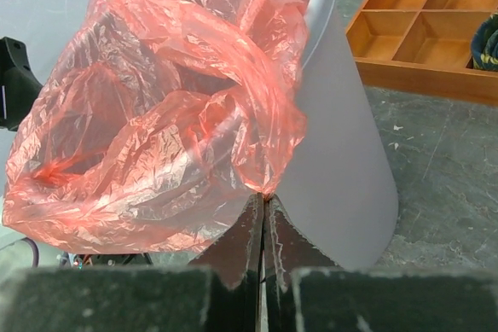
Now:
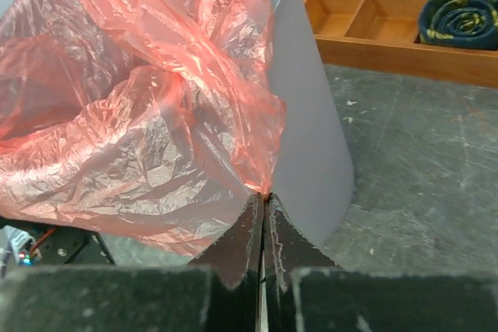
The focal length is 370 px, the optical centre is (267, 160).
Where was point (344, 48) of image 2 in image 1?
[392, 71]
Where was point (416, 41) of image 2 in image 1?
[469, 66]
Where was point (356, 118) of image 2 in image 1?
[403, 144]
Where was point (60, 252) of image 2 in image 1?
[109, 262]
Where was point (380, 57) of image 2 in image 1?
[430, 81]
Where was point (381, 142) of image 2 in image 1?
[429, 171]
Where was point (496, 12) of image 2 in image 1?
out of view
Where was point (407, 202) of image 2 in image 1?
[455, 236]
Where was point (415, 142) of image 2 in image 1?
[466, 172]
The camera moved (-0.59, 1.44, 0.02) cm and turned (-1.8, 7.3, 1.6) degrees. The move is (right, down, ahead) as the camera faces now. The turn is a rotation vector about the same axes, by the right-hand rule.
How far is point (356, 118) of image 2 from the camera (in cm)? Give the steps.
Same point in image 1: (403, 144)
Lens distortion: small
Without the rotation = (403, 144) rotated by (1.8, -7.3, -1.6) degrees = (351, 130)
Parallax in y = 130 - 118 = 12 px
Pixels from centre = 130 - 160 = -30 px
Depth = (focal length * move down - pixels from centre * move ahead) / parallax = (370 * 1.44 - (-30) * 0.02) / 12 = (532.8 - (-0.6)) / 12 = 533.4 / 12 = 44.4 cm
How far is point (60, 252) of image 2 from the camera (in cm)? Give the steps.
Same point in image 1: (109, 262)
Lens distortion: small
Without the rotation = (109, 262) rotated by (1.8, -7.3, -1.6) degrees = (54, 261)
Parallax in y = 261 - 252 = 9 px, too small to triangulate
Depth ~ 51.6 cm
